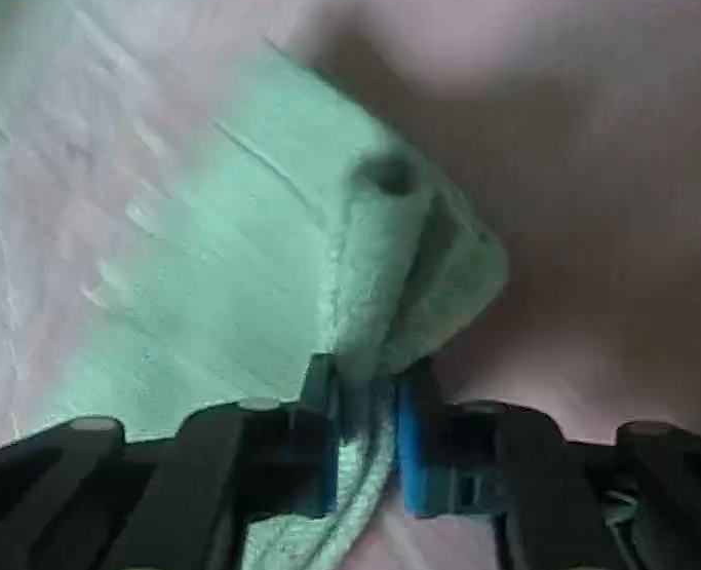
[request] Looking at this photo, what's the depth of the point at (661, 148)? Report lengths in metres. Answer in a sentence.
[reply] I'd say 0.141m.
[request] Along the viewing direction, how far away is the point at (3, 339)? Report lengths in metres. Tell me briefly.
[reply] Around 0.382m.
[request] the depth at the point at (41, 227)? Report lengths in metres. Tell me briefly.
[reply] About 0.393m.
